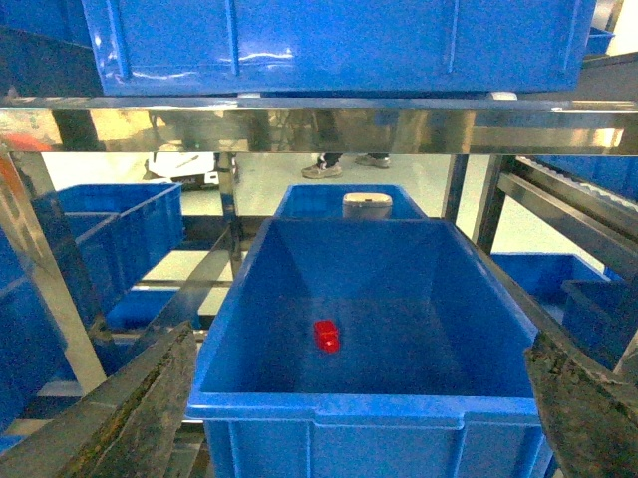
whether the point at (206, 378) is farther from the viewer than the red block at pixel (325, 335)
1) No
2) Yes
1
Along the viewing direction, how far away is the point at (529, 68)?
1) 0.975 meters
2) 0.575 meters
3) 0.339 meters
3
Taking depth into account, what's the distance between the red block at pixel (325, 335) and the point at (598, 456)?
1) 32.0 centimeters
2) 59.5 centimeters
2
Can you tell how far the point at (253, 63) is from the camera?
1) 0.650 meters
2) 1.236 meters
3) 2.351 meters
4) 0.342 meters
4
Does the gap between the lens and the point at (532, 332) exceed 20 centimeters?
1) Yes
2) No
1
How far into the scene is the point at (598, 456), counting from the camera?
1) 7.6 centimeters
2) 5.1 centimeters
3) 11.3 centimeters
1
